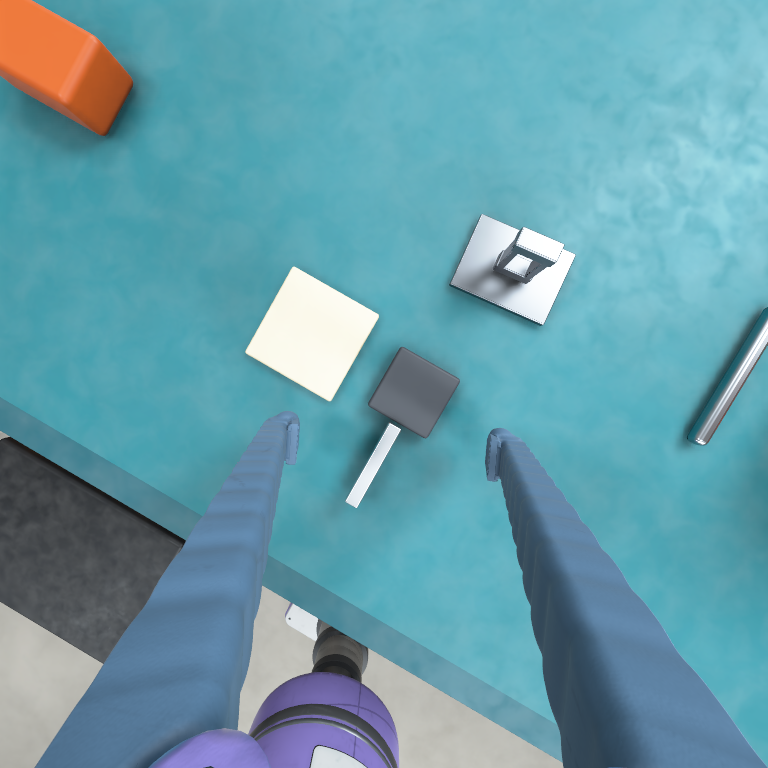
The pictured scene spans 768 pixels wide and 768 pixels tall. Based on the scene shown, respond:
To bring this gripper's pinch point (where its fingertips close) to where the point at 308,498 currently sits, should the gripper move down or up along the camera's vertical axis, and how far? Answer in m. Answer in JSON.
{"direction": "down", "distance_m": 0.079}

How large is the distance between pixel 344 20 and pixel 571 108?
0.949 ft

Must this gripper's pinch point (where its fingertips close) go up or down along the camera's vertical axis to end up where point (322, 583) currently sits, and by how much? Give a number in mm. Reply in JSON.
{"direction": "down", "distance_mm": 184}

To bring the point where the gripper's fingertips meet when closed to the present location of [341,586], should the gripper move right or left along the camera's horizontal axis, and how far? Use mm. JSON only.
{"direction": "left", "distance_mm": 60}

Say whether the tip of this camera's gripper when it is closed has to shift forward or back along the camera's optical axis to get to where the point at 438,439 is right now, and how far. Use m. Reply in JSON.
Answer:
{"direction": "forward", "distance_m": 0.044}

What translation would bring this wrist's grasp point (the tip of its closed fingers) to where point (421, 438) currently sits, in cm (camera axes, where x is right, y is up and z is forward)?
(3.7, -0.5, 4.5)

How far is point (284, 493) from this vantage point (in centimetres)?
34.6

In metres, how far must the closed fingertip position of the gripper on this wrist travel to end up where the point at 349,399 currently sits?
0.080

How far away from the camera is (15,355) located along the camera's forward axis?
352 millimetres

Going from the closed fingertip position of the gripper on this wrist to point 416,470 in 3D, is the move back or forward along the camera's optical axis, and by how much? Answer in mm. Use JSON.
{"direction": "forward", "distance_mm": 45}

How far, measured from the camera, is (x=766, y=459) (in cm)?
33.2

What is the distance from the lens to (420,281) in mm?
339

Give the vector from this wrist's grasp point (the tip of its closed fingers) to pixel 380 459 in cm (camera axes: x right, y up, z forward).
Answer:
(-1.2, -2.3, 1.6)

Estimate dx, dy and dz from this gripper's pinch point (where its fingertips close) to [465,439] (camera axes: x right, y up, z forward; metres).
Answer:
(0.090, -0.006, 0.043)

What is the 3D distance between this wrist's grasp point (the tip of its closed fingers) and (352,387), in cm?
8.6

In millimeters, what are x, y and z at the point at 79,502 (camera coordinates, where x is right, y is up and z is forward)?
(-980, -381, 910)

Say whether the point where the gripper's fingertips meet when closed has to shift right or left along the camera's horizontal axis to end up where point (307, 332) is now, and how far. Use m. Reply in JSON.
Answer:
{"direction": "left", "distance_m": 0.100}

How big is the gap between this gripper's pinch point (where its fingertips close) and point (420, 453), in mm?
62

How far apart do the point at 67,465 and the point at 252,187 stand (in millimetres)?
413

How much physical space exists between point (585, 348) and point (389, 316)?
23.6 centimetres
